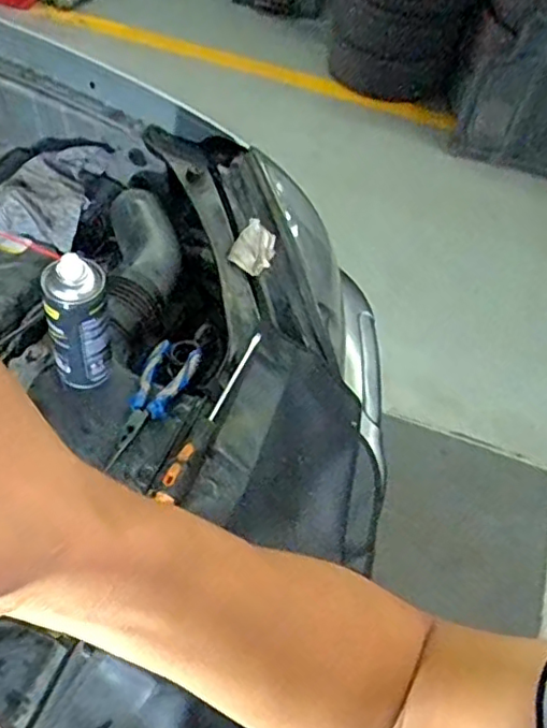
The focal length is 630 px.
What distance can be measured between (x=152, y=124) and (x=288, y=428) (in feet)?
1.759

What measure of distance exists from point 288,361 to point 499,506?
47.60 inches

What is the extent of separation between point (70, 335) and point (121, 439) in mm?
129

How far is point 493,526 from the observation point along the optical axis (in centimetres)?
180.2

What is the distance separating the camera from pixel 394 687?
12.37 inches

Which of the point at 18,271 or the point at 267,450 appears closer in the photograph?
the point at 267,450

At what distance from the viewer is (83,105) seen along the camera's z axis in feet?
3.337

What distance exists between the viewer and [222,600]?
247 mm

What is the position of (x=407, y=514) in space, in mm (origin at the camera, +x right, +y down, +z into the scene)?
(380, 427, 1800)

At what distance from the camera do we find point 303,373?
2.857ft

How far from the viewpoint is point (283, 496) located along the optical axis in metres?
0.777

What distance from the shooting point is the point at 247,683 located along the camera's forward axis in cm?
27.5

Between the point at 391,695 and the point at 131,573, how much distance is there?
0.182 meters

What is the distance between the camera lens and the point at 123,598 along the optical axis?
0.210 m

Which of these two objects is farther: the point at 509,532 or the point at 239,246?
the point at 509,532

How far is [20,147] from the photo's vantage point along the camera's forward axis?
42.73 inches

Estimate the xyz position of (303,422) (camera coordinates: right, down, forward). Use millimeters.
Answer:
(40, 78, 842)

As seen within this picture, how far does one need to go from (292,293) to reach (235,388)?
0.202 meters

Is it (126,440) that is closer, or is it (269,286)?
(126,440)

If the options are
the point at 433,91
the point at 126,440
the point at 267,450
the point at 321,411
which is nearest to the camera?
the point at 126,440

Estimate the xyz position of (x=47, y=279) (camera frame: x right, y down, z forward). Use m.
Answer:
(-0.226, -0.084, 0.631)

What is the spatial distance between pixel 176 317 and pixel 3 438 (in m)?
0.728

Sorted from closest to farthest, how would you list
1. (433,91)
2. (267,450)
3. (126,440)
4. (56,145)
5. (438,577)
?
(126,440) < (267,450) < (56,145) < (438,577) < (433,91)
